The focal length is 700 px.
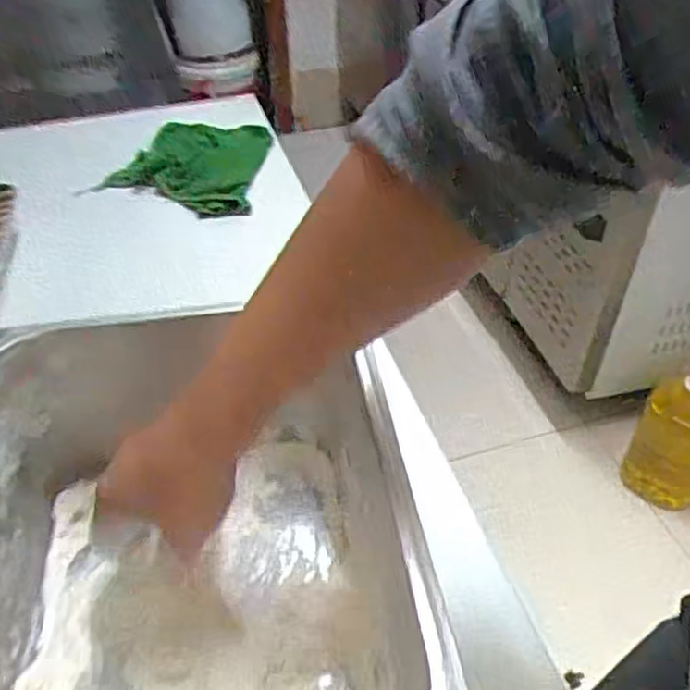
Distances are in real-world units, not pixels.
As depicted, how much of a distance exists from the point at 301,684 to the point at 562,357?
1.326 m

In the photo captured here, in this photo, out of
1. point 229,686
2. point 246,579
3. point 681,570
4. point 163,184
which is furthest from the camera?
point 681,570

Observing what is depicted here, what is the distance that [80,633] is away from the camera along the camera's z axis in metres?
0.453

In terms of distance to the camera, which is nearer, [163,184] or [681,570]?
[163,184]

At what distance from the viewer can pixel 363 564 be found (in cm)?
47.0

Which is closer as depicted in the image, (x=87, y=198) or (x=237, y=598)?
(x=237, y=598)

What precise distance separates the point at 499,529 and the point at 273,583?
3.978 feet

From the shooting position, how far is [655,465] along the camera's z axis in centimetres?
156.4

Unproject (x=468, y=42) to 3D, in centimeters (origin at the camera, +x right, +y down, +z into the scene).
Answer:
(4.9, -11.9, 27.5)

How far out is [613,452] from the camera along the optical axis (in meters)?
1.638

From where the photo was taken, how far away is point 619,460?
1.632 m

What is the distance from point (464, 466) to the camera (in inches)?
66.00

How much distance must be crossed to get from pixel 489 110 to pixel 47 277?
0.777 metres

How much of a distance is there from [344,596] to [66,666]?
0.180m

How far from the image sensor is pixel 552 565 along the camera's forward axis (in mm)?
1555

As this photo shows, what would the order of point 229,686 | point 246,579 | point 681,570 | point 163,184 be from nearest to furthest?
point 229,686
point 246,579
point 163,184
point 681,570

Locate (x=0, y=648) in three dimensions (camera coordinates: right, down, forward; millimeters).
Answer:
(-200, 176, 405)

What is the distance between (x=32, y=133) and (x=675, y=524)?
1470mm

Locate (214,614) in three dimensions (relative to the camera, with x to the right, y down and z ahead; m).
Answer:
(-0.086, 0.176, 0.456)

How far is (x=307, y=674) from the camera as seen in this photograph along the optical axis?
0.435 meters

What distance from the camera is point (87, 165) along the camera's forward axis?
99.3 centimetres

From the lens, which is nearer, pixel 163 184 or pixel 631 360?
pixel 163 184

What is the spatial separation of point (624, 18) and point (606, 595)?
60.26 inches
